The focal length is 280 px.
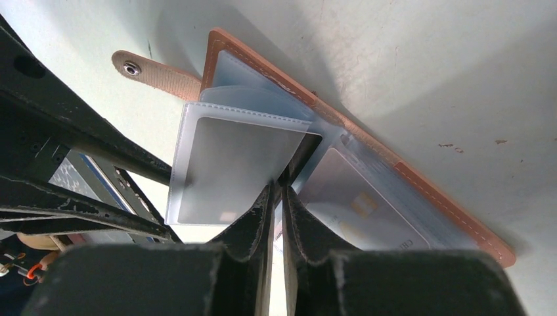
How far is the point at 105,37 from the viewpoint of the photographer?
19.9cm

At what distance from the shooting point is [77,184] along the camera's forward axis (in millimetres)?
430

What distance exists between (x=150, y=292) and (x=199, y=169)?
10.2cm

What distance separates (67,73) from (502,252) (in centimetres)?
34.6

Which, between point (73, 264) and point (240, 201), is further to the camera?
point (240, 201)

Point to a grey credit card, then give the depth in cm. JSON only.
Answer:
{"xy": [358, 207], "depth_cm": 12.5}

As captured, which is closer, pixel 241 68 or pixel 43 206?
pixel 43 206

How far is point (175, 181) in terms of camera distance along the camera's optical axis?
0.423ft

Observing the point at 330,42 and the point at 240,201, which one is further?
the point at 240,201

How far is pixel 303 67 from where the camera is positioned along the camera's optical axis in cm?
12.3

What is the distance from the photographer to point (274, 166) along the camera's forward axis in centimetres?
13.7

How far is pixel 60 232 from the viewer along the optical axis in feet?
0.464

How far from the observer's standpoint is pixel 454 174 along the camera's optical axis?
109 mm

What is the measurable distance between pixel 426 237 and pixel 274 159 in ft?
0.234

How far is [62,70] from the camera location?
0.267 m

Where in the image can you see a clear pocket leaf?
[230,165]

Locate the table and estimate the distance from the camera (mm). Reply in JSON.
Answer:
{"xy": [460, 59], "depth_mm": 90}

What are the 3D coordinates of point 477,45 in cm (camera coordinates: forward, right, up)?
(8.6, 6.0, 3.5)

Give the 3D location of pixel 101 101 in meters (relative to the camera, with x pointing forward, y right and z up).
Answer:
(0.252, -0.161, 0.051)

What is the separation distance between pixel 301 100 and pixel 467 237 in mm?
90
